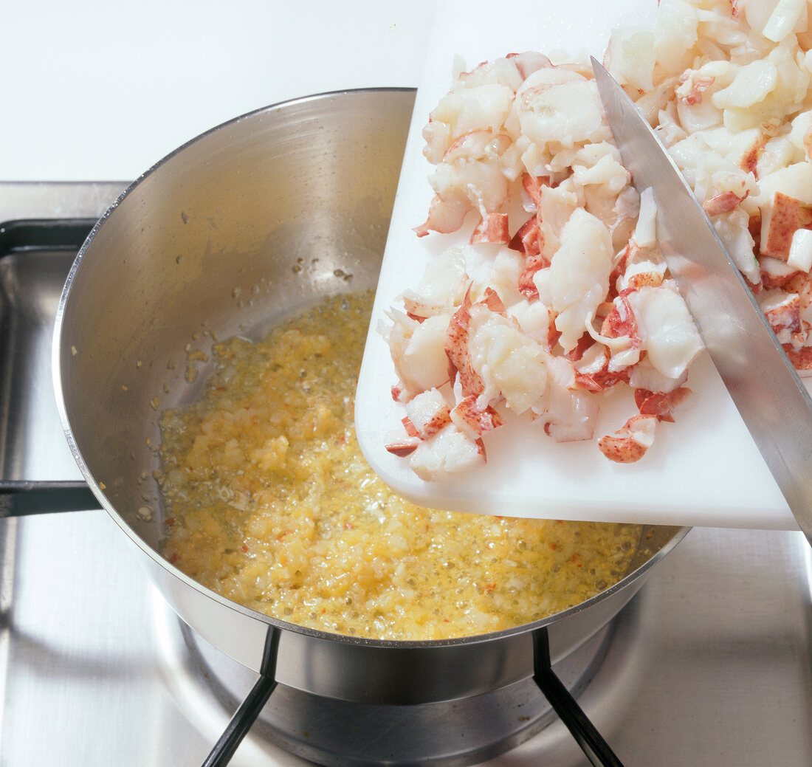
distance from point x=220, y=244 to the sauteed vegetable mixture at x=339, y=515? Use a full sentence.
Measured in 3D, the distance from point x=220, y=244 to the sauteed vegetable mixture at x=339, y=515 is 4.3 in.
point x=673, y=38 further from lens than the sauteed vegetable mixture at x=339, y=515
No.
Which is nearer to us in this shot, point x=466, y=119 or point x=220, y=244? Use a full sentence.
Depth-wise, of point x=466, y=119 and point x=220, y=244, the nearer is point x=466, y=119.
